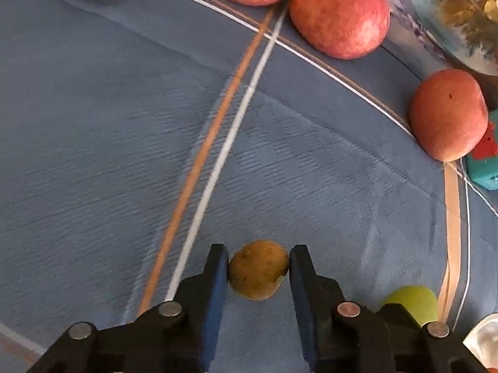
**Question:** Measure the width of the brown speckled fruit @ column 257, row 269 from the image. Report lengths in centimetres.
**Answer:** Roughly 2.2 centimetres.

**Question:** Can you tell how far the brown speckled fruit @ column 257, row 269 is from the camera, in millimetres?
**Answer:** It's about 112 millimetres away.

